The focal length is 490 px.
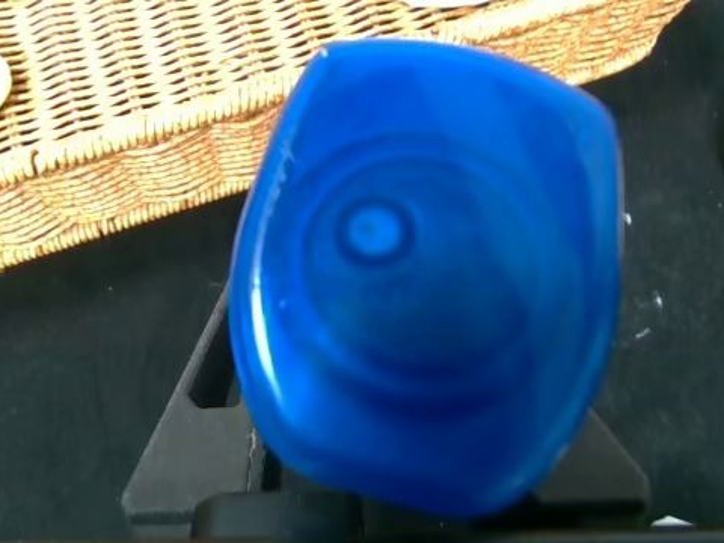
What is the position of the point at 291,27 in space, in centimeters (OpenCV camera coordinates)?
(-3.3, -11.3, 22.3)

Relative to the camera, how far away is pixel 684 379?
20.8cm

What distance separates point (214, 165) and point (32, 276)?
0.097 meters

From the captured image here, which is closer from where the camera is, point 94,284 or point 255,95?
point 255,95

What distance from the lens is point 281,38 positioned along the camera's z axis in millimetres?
221

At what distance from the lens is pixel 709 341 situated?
0.213 meters

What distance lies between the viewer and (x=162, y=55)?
213 millimetres

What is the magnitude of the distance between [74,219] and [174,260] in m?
0.042

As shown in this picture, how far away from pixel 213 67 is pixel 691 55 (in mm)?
224

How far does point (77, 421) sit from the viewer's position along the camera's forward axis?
184 mm

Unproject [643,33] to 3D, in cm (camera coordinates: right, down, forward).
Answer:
(11.9, -10.2, 22.1)

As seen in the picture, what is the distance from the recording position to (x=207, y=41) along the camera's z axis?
0.712ft

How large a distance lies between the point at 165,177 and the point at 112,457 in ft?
0.368

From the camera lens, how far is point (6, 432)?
7.10 inches

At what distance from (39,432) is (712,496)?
0.262 m

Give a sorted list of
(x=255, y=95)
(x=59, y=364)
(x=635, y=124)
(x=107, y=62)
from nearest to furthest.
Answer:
(x=255, y=95)
(x=59, y=364)
(x=107, y=62)
(x=635, y=124)

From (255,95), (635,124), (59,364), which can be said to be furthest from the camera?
(635,124)

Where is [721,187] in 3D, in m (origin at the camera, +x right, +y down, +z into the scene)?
(0.156, -0.037, 0.230)

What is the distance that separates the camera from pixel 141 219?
0.200 meters

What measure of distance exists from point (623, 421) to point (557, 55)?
0.148m

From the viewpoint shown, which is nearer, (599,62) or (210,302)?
(210,302)

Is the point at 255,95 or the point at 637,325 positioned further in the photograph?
the point at 637,325

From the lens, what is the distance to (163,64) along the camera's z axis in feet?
0.697
